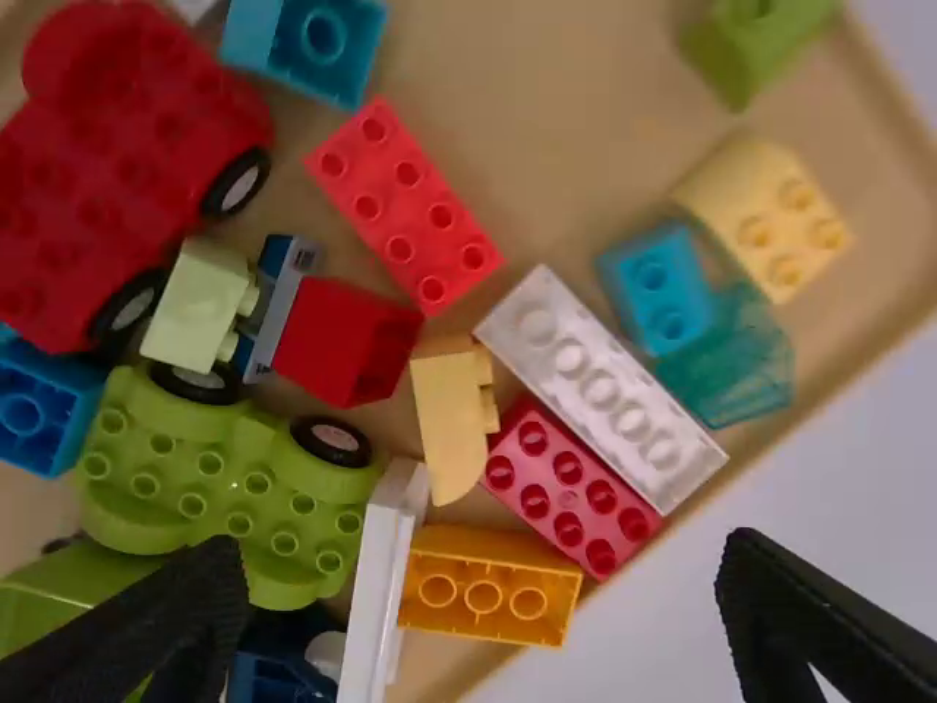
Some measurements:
Sanity check: how long is the pale yellow block at (763, 213) really, in centimetres? Format: JSON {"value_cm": 5.2}
I'm wondering whether the pale yellow block at (763, 213) is less wide than 2 centimetres. Format: JSON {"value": false}
between the blue brick at (655, 287) and the orange block at (492, 589) which is further from camera
Format: JSON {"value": "orange block"}
